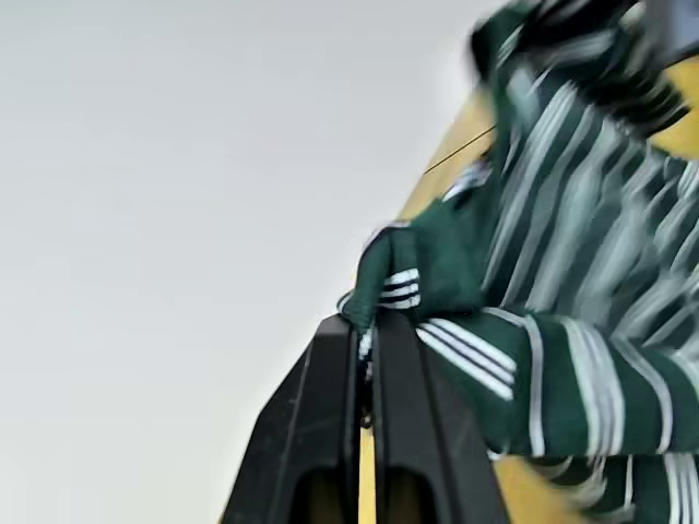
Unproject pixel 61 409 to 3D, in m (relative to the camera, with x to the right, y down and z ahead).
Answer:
(-0.472, 0.202, 0.528)

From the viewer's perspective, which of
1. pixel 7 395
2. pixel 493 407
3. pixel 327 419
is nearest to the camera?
pixel 327 419

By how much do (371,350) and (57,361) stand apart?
2.191 feet

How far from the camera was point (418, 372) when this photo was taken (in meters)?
0.067

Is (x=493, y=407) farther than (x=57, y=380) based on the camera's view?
No

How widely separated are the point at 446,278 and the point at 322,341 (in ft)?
0.151

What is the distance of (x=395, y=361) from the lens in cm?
6.9

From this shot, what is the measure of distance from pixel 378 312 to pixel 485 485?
0.042 metres

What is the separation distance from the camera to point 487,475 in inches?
2.16

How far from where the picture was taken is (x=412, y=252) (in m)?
0.095

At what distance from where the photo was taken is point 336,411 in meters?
0.061

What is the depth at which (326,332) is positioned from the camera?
0.078 metres

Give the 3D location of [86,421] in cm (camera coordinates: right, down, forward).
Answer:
(-44.4, 22.8, 54.5)

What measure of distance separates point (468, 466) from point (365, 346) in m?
0.033

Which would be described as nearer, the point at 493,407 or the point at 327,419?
the point at 327,419

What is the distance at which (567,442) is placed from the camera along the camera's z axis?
90 millimetres

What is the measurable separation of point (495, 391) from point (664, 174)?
226 millimetres

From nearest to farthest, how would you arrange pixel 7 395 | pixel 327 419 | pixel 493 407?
1. pixel 327 419
2. pixel 493 407
3. pixel 7 395

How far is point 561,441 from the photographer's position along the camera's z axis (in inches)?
3.54

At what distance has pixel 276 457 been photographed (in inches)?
2.23

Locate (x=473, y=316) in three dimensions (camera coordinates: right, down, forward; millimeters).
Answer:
(37, 10, 105)

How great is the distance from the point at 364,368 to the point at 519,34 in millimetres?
220
